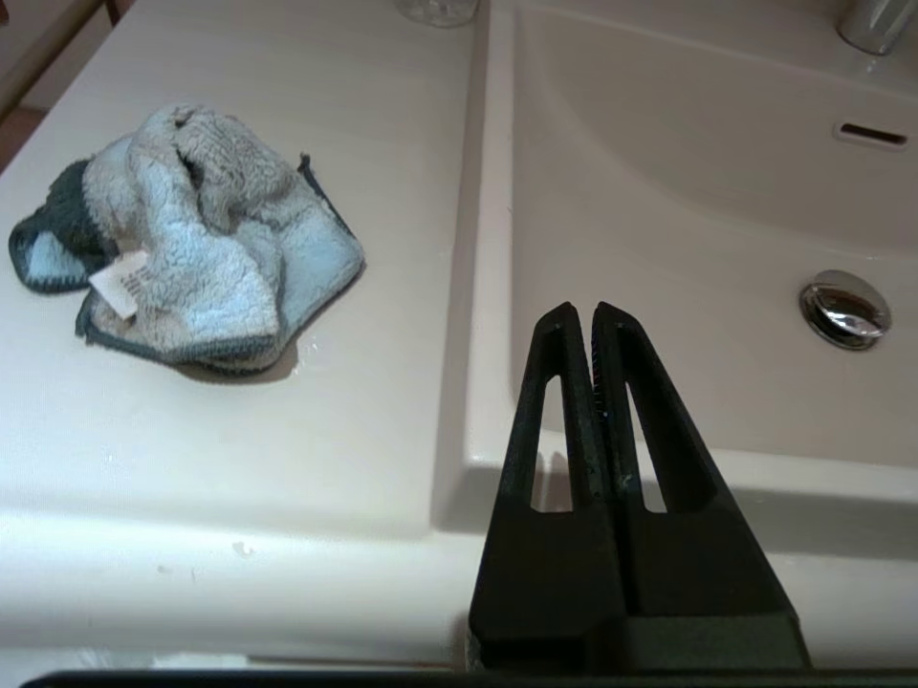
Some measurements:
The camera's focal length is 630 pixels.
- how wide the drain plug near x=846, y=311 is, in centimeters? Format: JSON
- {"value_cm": 6.3}
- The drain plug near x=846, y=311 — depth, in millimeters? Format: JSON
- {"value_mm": 457}
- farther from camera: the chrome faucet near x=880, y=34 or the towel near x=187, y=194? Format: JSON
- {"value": "chrome faucet"}
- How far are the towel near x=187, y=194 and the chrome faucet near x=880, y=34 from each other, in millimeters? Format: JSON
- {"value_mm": 511}
